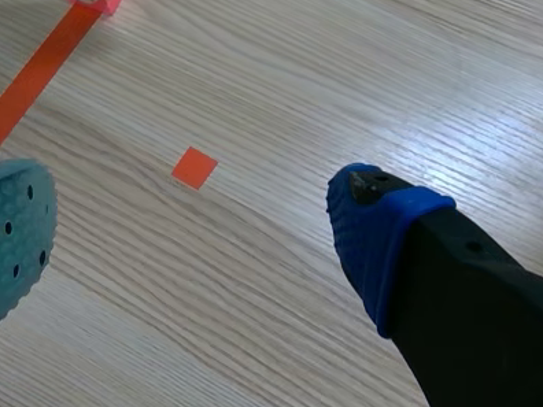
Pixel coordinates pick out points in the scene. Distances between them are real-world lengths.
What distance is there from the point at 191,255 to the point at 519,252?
178mm

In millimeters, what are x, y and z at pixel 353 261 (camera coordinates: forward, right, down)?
(124, 18, 13)

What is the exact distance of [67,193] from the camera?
300mm

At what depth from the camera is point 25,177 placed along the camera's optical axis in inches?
4.50

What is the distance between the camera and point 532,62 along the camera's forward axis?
1.095ft

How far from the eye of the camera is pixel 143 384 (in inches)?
10.83

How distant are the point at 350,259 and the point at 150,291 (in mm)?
186

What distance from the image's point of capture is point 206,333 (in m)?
0.283

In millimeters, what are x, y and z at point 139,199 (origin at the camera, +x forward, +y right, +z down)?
(301, -75, -2)

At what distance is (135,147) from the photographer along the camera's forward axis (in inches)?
12.17

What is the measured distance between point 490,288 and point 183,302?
0.724 ft

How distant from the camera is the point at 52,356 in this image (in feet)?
0.906

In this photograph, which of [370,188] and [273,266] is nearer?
[370,188]

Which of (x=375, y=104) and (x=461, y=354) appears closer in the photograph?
(x=461, y=354)

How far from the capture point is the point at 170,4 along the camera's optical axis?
33.6 cm

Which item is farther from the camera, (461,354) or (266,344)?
(266,344)

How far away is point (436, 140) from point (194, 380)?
0.624ft

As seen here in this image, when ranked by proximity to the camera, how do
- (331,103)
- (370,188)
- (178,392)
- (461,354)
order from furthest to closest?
(331,103) → (178,392) → (370,188) → (461,354)

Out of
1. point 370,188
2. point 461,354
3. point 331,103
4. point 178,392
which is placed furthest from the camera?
point 331,103

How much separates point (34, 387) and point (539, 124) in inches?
12.47

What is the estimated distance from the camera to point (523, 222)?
0.306 meters

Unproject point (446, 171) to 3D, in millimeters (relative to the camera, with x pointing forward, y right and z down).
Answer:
(312, 100, -18)

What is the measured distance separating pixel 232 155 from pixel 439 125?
12.3cm
